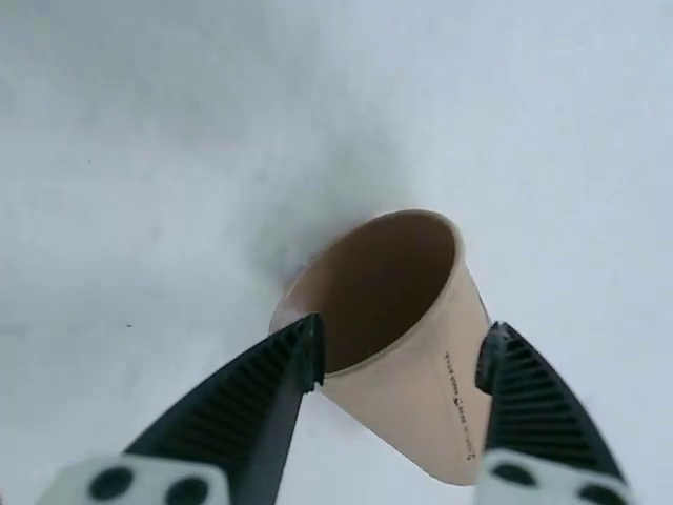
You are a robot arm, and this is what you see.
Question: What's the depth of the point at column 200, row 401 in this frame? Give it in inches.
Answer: 3.8 inches

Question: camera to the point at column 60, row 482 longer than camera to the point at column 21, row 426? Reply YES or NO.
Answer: NO

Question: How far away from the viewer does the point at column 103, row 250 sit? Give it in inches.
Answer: 7.4 inches

